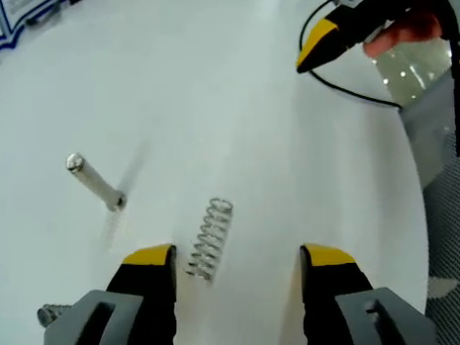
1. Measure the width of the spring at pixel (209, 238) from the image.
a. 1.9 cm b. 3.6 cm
a
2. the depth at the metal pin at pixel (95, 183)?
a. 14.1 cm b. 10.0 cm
b
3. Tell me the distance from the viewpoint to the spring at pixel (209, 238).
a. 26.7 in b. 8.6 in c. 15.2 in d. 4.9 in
d
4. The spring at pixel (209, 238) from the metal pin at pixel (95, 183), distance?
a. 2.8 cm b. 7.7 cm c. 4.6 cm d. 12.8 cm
b
